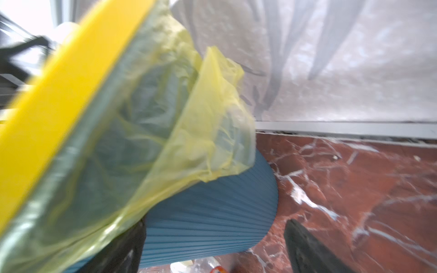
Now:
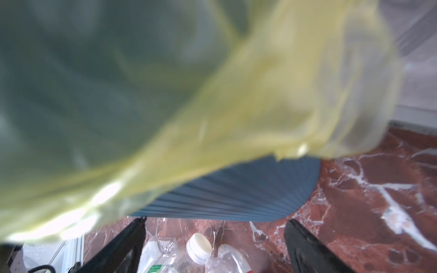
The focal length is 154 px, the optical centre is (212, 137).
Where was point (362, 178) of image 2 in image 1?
[279, 173]
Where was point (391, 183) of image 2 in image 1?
[292, 172]
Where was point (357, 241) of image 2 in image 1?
[281, 217]
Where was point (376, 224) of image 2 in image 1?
[289, 201]
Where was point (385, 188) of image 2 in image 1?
[290, 176]
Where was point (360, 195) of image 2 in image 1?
[279, 185]
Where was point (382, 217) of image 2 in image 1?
[291, 196]
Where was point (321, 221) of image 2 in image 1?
hidden
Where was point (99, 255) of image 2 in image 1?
on the gripper
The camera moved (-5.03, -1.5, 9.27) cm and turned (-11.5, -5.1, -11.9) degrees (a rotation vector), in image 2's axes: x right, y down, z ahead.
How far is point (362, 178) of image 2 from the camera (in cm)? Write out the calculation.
In image 1: (279, 173)
Lens distortion: small
Without the rotation = (279, 173) rotated by (11.5, 5.1, 11.9) degrees = (287, 157)
Disparity in x = 287 - 362 = -75 px
Pixels from centre = 287 - 212 = 75 px
Depth = (focal length * move right - pixels from centre * move ahead) / disparity = (154 * (-5.03) - 75 * 9.27) / (-75) = (-774.62 - 695.25) / (-75) = -1469.87 / (-75) = 19.6 cm
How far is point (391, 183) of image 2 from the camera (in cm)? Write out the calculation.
In image 1: (292, 172)
Lens distortion: small
Without the rotation = (292, 172) rotated by (11.5, 5.1, 11.9) degrees = (301, 159)
Disparity in x = 301 - 391 = -90 px
Pixels from centre = 301 - 212 = 89 px
Depth = (focal length * move right - pixels from centre * move ahead) / disparity = (154 * (-5.03) - 89 * 9.27) / (-90) = (-774.62 - 825.03) / (-90) = -1599.65 / (-90) = 17.8 cm
